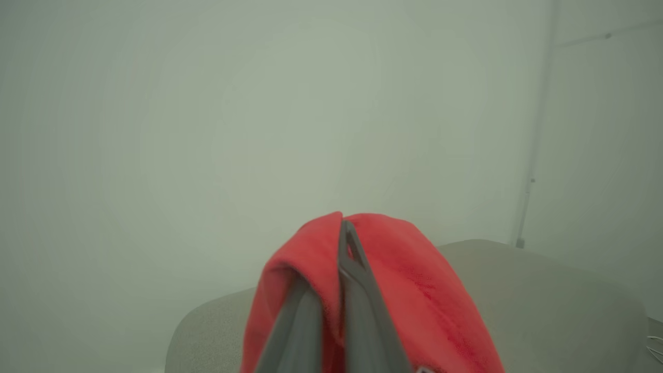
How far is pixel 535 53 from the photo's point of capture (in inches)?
42.46

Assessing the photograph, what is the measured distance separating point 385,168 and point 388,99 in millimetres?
221

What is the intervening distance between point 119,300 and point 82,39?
57.7 centimetres

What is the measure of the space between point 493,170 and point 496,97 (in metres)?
0.316

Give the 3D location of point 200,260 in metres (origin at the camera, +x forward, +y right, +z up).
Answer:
(0.675, -0.346, -0.145)

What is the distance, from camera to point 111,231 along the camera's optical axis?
569 mm

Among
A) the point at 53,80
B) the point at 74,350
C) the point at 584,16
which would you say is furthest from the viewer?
the point at 584,16

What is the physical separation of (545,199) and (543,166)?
0.452 ft

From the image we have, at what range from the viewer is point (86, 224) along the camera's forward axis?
1.788ft

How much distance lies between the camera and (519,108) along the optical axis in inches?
43.10

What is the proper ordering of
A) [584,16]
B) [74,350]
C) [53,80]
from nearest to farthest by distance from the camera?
[53,80]
[74,350]
[584,16]

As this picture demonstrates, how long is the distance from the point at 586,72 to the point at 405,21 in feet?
2.334

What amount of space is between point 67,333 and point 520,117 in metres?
1.705

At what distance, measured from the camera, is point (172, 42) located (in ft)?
1.761

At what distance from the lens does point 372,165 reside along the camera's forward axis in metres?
0.844

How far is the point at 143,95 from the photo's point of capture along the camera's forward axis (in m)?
0.537

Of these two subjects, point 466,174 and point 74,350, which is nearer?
point 74,350

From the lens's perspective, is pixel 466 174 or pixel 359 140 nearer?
pixel 359 140

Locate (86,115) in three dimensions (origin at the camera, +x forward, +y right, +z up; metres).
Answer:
(0.501, -0.498, 0.184)

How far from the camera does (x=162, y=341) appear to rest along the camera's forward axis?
67.8 centimetres

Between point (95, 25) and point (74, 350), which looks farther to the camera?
point (74, 350)

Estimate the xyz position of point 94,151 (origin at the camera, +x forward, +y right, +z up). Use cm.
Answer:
(52.2, -49.7, 11.6)

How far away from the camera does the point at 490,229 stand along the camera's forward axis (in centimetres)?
119.8
